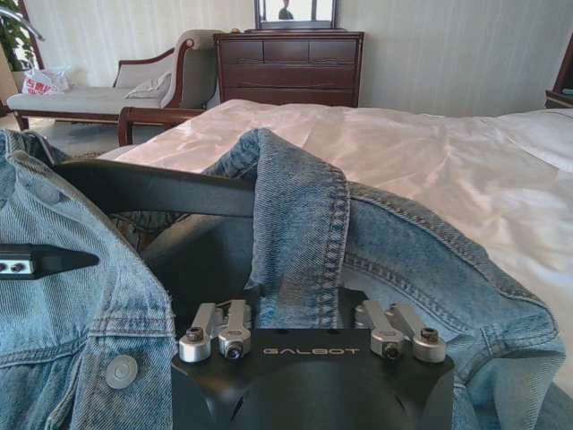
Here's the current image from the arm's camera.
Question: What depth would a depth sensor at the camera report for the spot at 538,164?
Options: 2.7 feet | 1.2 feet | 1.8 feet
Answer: 2.7 feet

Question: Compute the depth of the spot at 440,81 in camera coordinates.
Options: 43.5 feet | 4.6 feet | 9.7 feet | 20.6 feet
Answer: 9.7 feet

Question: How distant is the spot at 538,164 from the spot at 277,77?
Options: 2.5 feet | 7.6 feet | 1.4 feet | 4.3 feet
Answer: 7.6 feet

